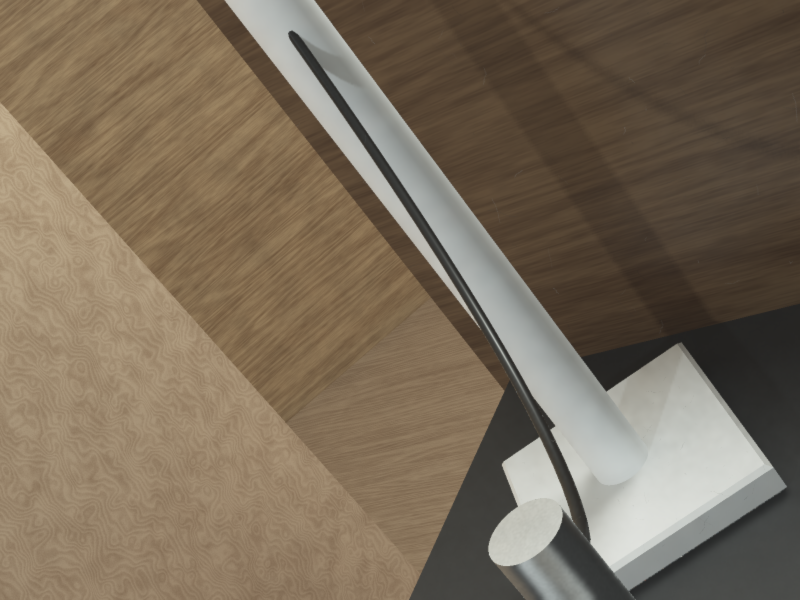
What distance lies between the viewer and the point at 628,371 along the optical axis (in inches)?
25.87

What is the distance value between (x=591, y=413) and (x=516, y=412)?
137 millimetres

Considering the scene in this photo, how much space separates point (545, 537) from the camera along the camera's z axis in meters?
0.264

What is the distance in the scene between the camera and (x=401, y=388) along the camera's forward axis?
8.323ft

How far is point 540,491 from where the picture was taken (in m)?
0.600

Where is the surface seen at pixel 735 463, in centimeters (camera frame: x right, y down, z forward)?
(12.9, 6.3, 53.6)

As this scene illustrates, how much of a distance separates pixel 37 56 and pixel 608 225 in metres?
1.946

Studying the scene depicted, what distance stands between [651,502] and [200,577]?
1.075 ft

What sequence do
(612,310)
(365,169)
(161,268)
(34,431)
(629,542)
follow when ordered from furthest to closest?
(161,268) → (34,431) → (612,310) → (629,542) → (365,169)

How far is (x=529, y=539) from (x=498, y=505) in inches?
14.79

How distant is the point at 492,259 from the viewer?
1.723 feet

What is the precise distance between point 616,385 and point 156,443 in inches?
11.29

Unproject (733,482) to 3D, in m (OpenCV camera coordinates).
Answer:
(0.126, 0.069, 0.528)

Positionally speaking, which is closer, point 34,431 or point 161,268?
point 34,431

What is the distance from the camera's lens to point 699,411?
1.885 ft

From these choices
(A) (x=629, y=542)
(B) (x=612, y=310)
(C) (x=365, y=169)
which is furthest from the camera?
(B) (x=612, y=310)

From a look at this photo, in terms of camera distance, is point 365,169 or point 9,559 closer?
point 365,169

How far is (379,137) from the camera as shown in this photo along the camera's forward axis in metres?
0.497

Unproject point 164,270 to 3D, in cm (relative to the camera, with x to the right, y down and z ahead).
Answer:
(-43.3, -5.4, 256.3)

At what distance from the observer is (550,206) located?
63.3cm

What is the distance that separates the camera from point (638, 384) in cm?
61.6

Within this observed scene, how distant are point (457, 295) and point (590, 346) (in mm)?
170
